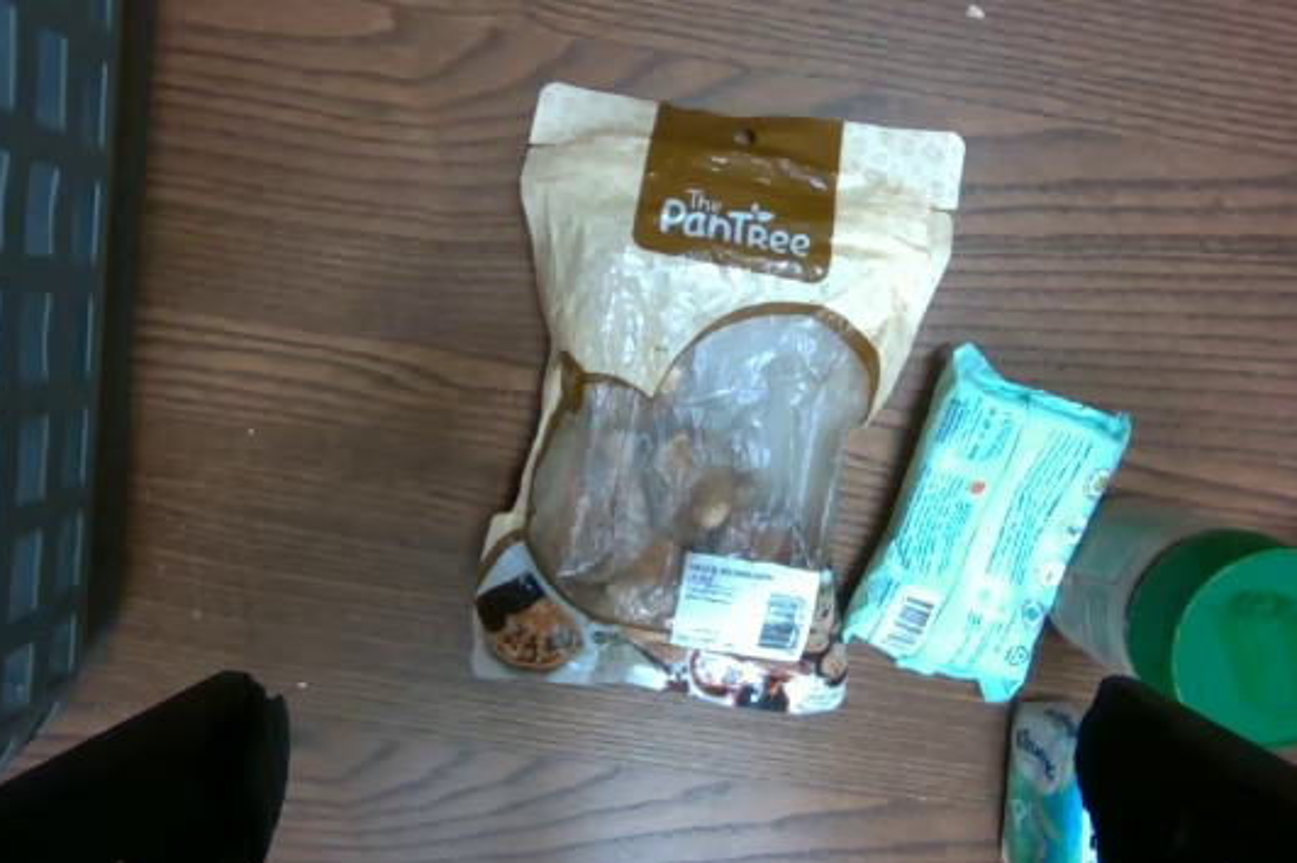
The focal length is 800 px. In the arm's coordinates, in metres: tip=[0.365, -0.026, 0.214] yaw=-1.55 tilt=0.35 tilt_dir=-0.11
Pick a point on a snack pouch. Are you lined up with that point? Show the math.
Snack pouch: at (742, 235)
Where the gripper would land: (629, 480)
Error right in the image: about 0.039 m
Error up in the image: about 0.086 m
Image right, in the arm's axes = (cos(yaw), sin(yaw)) = (cos(-1.55), sin(-1.55)) = (0.021, -1.000)
Image up, in the arm's axes = (-sin(yaw), cos(yaw)) = (1.000, 0.021)
Move = error right * image right + error up * image up = 0.039 * (0.021, -1.000) + 0.086 * (1.000, 0.021) = (0.087, -0.037) m
Goal = tip + move = (0.365, -0.026) + (0.087, -0.037) = (0.452, -0.063) m
Distance to move = sqrt(0.087^2 + (-0.037)^2) = 0.095 m
Lined up (within 0.02 m)? 0.095 >= 0.02, so no
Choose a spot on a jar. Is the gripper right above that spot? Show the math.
Jar: at (1220, 613)
Where the gripper would land: (629, 480)
Error right in the image: about 0.181 m
Error up in the image: about -0.034 m
Image right, in the arm's axes = (cos(yaw), sin(yaw)) = (cos(-1.55), sin(-1.55)) = (0.021, -1.000)
Image up, in the arm's axes = (-sin(yaw), cos(yaw)) = (1.000, 0.021)
Move = error right * image right + error up * image up = 0.181 * (0.021, -1.000) + (-0.034) * (1.000, 0.021) = (-0.030, -0.182) m
Goal = tip + move = (0.365, -0.026) + (-0.030, -0.182) = (0.335, -0.208) m
Distance to move = sqrt((-0.030)^2 + (-0.182)^2) = 0.184 m
Lined up (within 0.02 m)? 0.184 >= 0.02, so no
